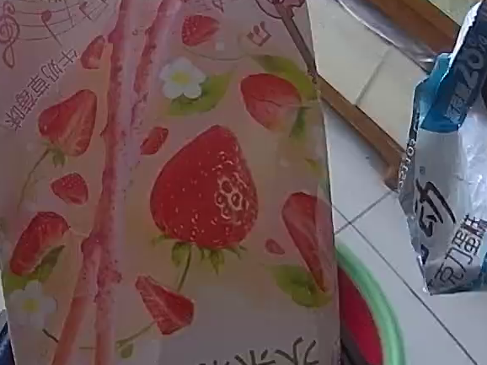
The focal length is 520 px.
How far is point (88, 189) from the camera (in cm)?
9.7
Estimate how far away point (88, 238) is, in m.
0.096
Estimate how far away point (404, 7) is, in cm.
89.0
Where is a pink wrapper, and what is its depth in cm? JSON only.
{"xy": [149, 106], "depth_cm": 9.9}
